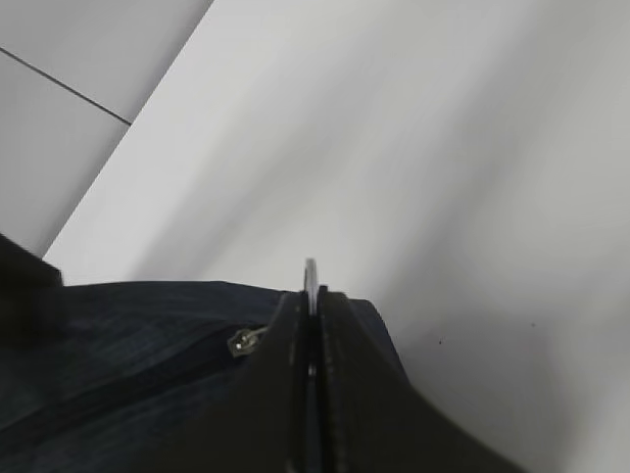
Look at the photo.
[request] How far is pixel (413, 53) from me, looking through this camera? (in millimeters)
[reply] Pixel (413, 53) sits about 411 mm away.
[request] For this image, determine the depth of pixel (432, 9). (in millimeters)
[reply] Maybe 420 mm.
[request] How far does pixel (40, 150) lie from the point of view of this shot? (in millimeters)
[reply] 739 mm or so.
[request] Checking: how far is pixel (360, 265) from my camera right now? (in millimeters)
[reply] Depth: 352 mm.
